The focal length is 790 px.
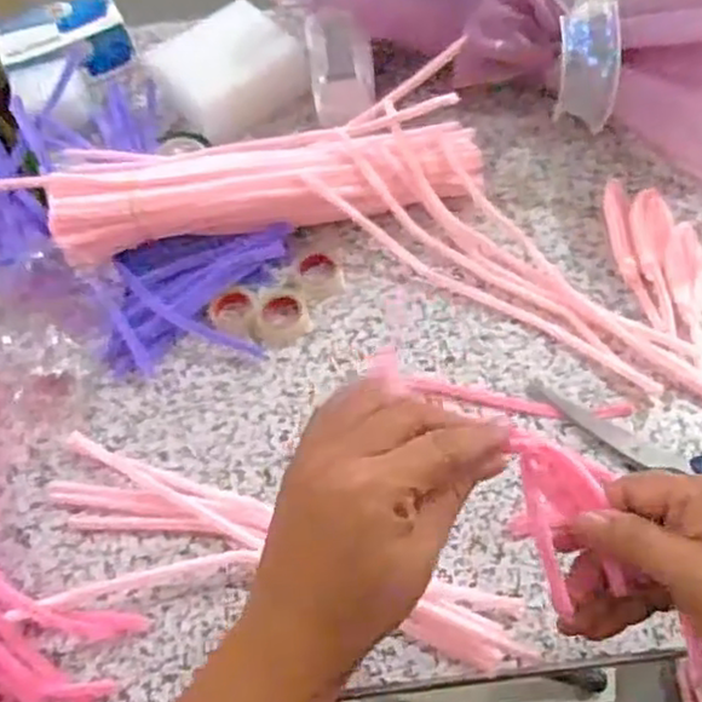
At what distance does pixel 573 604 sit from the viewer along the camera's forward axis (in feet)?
1.134

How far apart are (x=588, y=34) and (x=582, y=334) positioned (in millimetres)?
210

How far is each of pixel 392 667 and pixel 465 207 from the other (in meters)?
0.329

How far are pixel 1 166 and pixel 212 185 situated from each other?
16.5 centimetres

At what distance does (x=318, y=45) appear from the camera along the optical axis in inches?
25.68

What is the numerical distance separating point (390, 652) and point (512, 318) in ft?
0.766

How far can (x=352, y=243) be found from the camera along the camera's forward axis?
58.8 cm

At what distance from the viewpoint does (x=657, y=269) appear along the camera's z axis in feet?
1.738

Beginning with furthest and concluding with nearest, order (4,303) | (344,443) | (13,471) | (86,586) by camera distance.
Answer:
(4,303) > (13,471) > (86,586) > (344,443)

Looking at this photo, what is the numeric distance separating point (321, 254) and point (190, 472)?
178 mm

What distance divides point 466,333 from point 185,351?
0.644ft

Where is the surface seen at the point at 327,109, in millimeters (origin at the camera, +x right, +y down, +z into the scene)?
(-18, -193, 639)

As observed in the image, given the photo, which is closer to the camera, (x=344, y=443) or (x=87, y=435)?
(x=344, y=443)

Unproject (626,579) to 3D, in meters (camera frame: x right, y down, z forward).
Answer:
(0.125, 0.103, 0.348)

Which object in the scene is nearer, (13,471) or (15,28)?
(13,471)

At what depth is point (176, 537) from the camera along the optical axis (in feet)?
1.607

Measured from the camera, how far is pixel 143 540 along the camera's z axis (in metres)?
0.493

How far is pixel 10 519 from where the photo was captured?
51.2cm

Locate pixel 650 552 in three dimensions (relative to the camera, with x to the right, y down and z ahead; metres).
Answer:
(0.126, 0.085, 0.321)

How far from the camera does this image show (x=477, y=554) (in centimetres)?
46.3

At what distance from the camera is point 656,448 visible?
1.578ft

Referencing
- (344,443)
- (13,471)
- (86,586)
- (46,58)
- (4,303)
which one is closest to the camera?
(344,443)

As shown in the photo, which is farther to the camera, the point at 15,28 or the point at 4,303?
the point at 15,28
